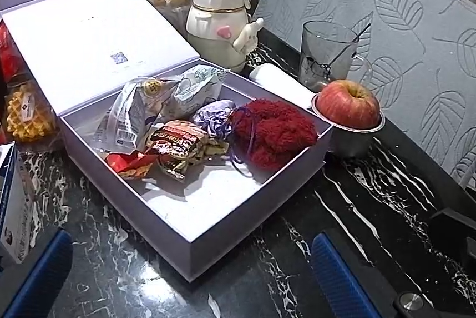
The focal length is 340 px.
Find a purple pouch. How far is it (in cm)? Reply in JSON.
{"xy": [213, 119], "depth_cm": 38.9}
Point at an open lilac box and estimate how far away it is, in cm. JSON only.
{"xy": [235, 233], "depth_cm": 29.4}
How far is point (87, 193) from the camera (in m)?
0.359
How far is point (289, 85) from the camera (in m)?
0.486
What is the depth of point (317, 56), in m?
0.453
